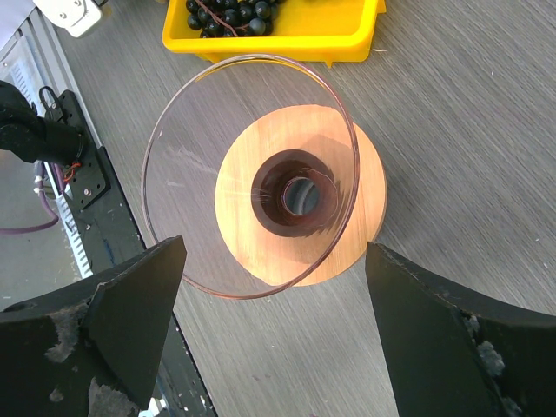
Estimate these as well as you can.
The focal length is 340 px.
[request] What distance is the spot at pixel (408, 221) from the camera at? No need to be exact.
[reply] The camera is 33 cm from the spot at pixel (408, 221).
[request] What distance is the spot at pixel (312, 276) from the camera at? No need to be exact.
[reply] The camera is 21 cm from the spot at pixel (312, 276).
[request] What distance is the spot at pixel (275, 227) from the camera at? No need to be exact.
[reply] The camera is 23 cm from the spot at pixel (275, 227).
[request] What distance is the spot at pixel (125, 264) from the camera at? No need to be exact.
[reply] The camera is 11 cm from the spot at pixel (125, 264).
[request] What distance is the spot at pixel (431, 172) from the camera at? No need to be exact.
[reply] The camera is 32 cm from the spot at pixel (431, 172).
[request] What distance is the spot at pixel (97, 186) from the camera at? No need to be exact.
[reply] The camera is 50 cm from the spot at pixel (97, 186).
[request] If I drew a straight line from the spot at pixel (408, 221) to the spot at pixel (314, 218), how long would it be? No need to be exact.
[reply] I get 15 cm.
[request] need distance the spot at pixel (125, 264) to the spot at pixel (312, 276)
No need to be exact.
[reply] They're about 13 cm apart.
